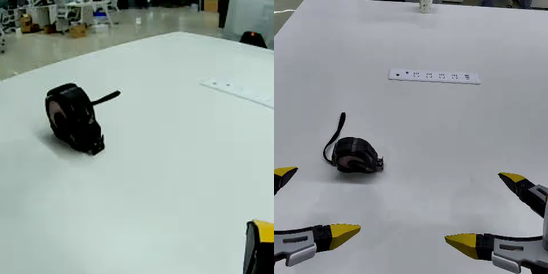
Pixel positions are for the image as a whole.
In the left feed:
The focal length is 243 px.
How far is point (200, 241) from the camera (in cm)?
19.9
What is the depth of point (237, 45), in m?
0.858
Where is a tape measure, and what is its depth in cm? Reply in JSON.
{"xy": [76, 115], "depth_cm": 32.9}
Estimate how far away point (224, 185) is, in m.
0.261
